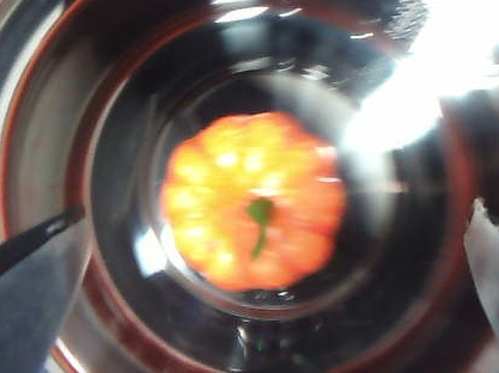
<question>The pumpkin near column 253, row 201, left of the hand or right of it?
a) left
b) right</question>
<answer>a) left</answer>
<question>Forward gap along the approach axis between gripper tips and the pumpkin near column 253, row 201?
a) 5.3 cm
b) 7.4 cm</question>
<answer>b) 7.4 cm</answer>
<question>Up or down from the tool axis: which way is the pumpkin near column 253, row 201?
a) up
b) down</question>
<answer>b) down</answer>
